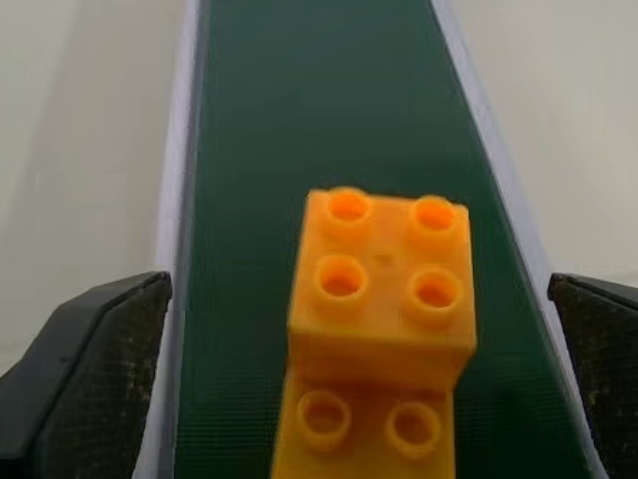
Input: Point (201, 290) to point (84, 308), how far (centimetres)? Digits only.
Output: 3.7
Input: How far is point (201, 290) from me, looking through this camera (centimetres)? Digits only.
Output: 11.2
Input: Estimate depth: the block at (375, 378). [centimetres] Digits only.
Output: 8.7
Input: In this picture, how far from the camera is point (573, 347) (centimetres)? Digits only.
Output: 9.4
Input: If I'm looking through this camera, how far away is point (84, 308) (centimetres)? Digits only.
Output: 7.5
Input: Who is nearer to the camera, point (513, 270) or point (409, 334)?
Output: point (409, 334)
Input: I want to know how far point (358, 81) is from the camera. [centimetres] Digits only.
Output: 14.7
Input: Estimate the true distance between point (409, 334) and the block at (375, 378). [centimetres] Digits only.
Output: 1.1
